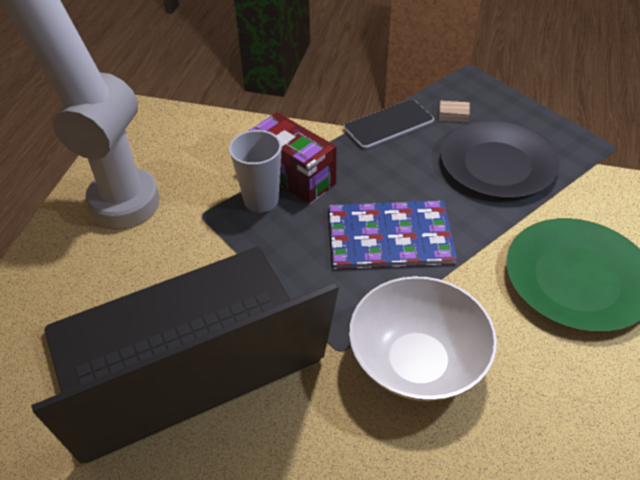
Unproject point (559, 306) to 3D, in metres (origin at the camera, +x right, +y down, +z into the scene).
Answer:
(0.325, 0.090, 0.923)

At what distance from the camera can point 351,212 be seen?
40.97 inches

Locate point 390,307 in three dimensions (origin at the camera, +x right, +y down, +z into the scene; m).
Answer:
(0.093, 0.089, 0.901)

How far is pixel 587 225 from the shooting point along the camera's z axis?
100.6cm

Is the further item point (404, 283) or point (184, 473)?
point (404, 283)

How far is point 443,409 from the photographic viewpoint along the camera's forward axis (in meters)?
0.830

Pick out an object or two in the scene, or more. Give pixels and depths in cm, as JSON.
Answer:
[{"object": "plate", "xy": [500, 158], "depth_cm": 112.8}, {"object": "bowl", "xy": [422, 338], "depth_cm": 89.5}]

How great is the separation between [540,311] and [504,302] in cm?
5.3

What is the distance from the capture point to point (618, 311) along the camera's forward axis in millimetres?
911

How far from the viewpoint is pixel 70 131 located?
91.8 cm

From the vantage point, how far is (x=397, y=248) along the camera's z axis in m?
0.990

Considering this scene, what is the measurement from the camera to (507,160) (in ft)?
3.689

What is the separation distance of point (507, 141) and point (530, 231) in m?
0.219

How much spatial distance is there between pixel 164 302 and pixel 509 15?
2.619 metres

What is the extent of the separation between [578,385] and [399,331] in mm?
232

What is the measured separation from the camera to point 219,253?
3.299 ft

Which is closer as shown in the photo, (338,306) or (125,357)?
(125,357)

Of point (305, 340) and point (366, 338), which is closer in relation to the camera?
point (305, 340)
